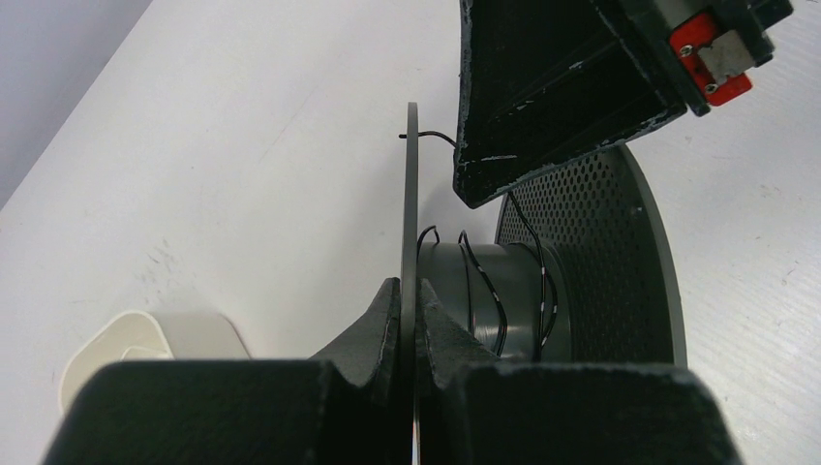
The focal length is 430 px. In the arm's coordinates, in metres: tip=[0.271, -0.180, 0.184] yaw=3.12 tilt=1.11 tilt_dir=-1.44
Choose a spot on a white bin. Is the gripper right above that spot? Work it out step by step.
White bin: pixel (186, 334)
Going straight down, the gripper lands at: (478, 320)
Error right in the image ≈ -0.206 m
Error up in the image ≈ -0.010 m
Image right, in the arm's axes = (cos(yaw), sin(yaw)) = (cos(3.12), sin(3.12)) = (-1.000, 0.022)
Image up, in the arm's axes = (-sin(yaw), cos(yaw)) = (-0.022, -1.000)
Move = error right × image right + error up × image up = -0.206 × (-1.000, 0.022) + (-0.010) × (-0.022, -1.000) = (0.206, 0.005) m
Target = tip + move = (0.271, -0.180) + (0.206, 0.005) = (0.477, -0.175) m
Distance to move = √(0.206² + 0.005²) = 0.206 m
Lined up (within 0.02 m)? 0.206 ≥ 0.02, so no
